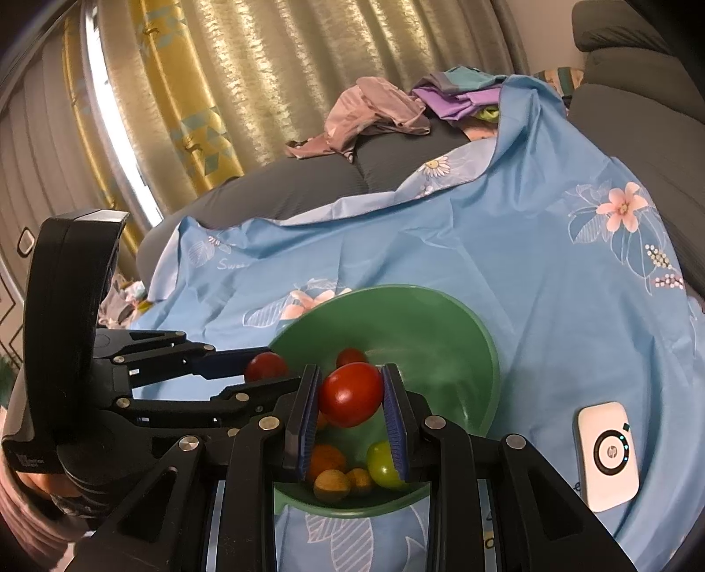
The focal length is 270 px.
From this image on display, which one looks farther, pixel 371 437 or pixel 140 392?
pixel 140 392

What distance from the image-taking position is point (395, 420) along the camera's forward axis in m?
0.08

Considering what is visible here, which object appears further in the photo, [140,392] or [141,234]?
[141,234]

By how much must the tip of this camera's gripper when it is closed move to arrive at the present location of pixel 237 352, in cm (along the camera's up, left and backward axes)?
(0.4, 7.4, -3.3)

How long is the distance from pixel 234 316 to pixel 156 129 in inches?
41.87

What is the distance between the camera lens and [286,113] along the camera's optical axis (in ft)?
2.78

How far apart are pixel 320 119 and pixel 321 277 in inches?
30.23

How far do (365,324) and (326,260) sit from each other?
250 millimetres

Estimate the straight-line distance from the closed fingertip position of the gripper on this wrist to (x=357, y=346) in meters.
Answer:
0.16

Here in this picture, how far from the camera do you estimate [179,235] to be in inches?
24.29

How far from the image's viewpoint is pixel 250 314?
0.40 metres

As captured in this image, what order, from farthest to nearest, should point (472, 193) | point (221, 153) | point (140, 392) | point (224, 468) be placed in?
point (221, 153) > point (472, 193) > point (140, 392) > point (224, 468)

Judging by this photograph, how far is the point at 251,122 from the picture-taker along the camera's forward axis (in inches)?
32.64

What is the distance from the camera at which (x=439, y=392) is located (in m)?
0.23

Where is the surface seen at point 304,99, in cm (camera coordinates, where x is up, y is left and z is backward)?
(76.6, 17.8, -80.5)

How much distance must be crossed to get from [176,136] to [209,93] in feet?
0.75

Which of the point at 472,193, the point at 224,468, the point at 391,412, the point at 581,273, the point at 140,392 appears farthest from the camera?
the point at 472,193

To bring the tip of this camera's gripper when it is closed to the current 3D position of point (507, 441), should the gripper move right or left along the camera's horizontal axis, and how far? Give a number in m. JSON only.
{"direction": "right", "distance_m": 0.045}

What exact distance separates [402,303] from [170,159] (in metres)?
1.20

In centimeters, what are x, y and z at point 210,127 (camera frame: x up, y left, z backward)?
(71.0, 57.3, -83.0)

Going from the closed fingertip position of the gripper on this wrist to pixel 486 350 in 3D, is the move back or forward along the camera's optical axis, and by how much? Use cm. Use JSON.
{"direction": "forward", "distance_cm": 3.8}

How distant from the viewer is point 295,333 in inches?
10.51

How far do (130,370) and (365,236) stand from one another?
471mm

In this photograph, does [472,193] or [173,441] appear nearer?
[173,441]

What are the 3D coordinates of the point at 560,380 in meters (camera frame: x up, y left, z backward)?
(-0.076, -0.200, -0.195)

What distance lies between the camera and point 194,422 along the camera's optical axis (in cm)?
9.4

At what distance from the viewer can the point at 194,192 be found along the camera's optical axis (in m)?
1.00
